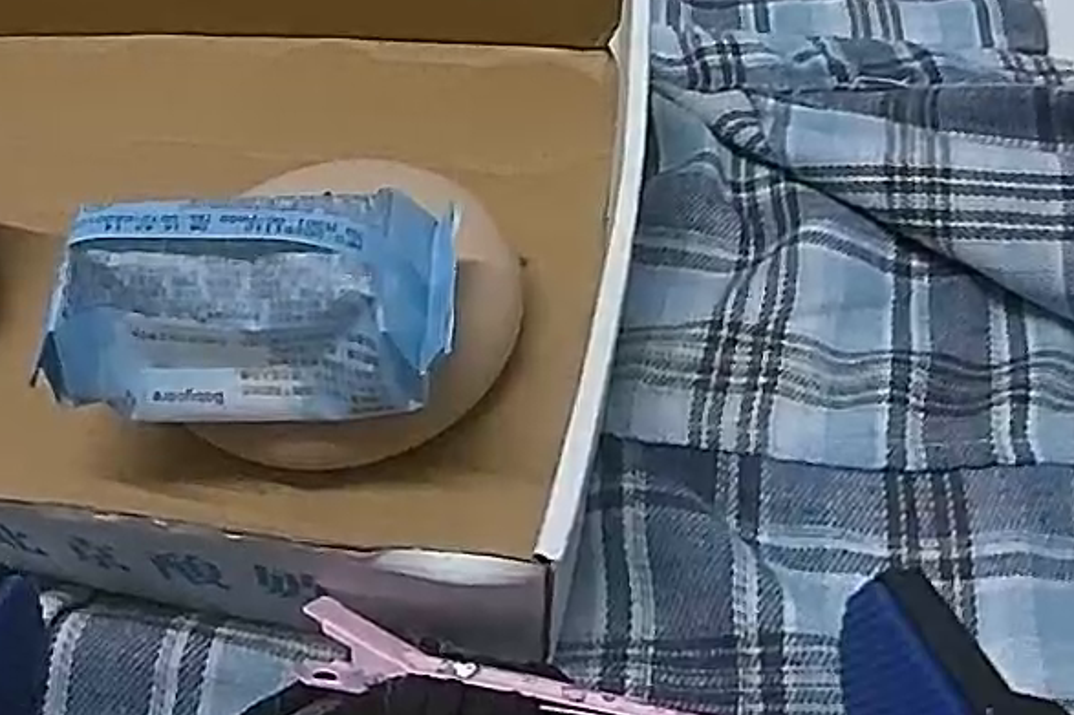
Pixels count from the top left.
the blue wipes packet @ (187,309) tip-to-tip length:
3 inches
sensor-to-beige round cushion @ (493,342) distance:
9 inches
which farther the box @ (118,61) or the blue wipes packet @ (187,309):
the box
